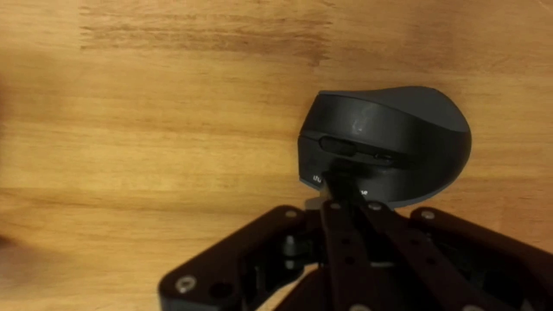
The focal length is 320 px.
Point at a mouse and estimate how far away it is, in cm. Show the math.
Location: (386, 135)
Edges: (298, 152), (471, 143)
Apparent size = sqrt((471 - 298)^2 + (152 - 143)^2) = 173 px
Real size ≈ 9.6 cm
Depth = focal length * real size / apparent size = 320 * 9.6 / 173 = 17.8 cm
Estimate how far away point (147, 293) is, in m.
0.206
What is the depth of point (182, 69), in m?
0.179
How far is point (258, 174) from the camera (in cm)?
19.6
